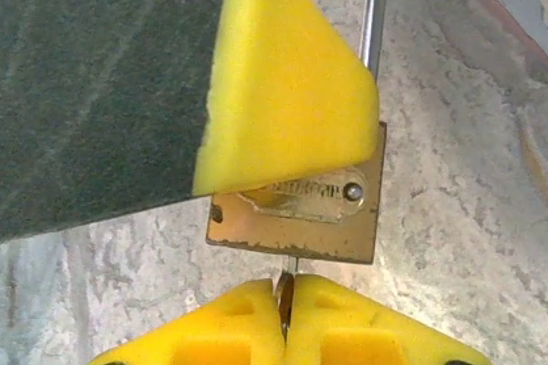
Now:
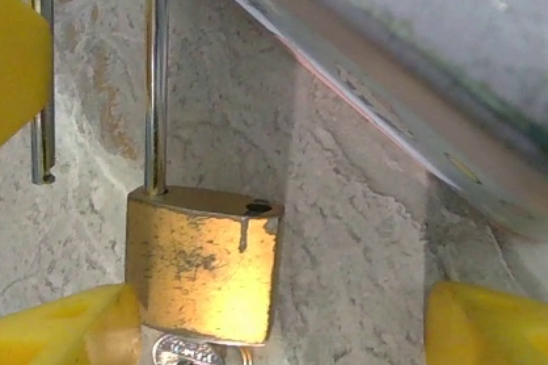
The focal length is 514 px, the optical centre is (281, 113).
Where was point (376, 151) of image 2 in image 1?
[475, 35]
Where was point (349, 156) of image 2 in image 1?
[451, 41]
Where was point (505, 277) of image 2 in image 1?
out of view
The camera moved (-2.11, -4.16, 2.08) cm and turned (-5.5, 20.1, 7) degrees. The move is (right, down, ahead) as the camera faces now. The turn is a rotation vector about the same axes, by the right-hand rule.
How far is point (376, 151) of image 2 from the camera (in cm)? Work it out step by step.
Same point in image 1: (475, 35)
Lens distortion: small
Corrected for the turn = (475, 35) rotated by (5.5, -20.1, -7) degrees = (275, -22)
Shift in y = -22 - 151 = -173 px
Pixels from centre = -22 - 113 = -135 px
Depth = (focal length * move down - pixels from centre * move ahead) / shift = (514 * (-4.16) - (-135) * 2.08) / (-173) = (-2138.24 - (-280.8)) / (-173) = -1857.44 / (-173) = 10.7 cm
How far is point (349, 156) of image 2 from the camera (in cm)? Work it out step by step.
Same point in image 1: (451, 41)
Lens distortion: small
Corrected for the turn = (451, 41) rotated by (5.5, -20.1, -7) degrees = (254, -15)
Shift in y = -15 - 156 = -171 px
Pixels from centre = -15 - 113 = -128 px
Depth = (focal length * move down - pixels from centre * move ahead) / shift = (514 * (-4.16) - (-128) * 2.08) / (-171) = (-2138.24 - (-266.24)) / (-171) = -1872 / (-171) = 10.9 cm
